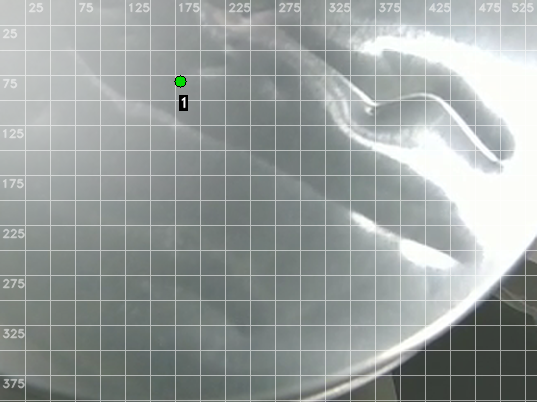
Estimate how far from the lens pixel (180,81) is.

Pixel (180,81) sits about 0.063 m away.

